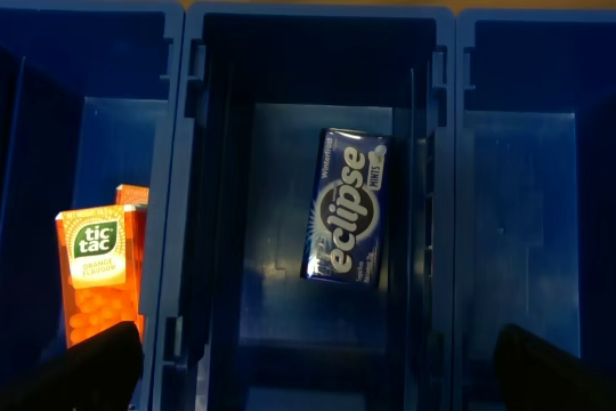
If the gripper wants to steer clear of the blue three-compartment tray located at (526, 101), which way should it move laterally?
Left
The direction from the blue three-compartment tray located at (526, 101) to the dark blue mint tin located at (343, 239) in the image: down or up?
Down
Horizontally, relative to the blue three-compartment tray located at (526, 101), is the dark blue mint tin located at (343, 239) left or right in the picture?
Left
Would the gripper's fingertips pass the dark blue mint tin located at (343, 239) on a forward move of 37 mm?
No
